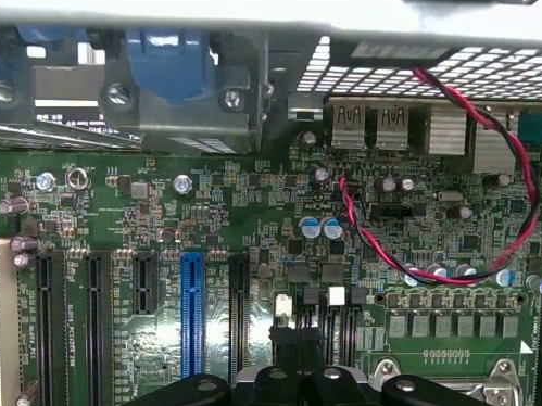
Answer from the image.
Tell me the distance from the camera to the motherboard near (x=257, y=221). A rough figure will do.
In this image, the depth of the motherboard near (x=257, y=221) is roughly 19 cm.
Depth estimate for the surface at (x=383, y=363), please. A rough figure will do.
From the lens, the surface at (x=383, y=363) is about 19 cm away.
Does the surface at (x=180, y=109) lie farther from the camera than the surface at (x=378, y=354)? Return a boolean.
False
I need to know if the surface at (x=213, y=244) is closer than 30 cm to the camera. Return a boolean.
True
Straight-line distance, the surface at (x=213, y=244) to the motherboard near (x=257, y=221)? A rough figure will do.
The motherboard near (x=257, y=221) lies at a distance from the surface at (x=213, y=244) of about 2 cm.
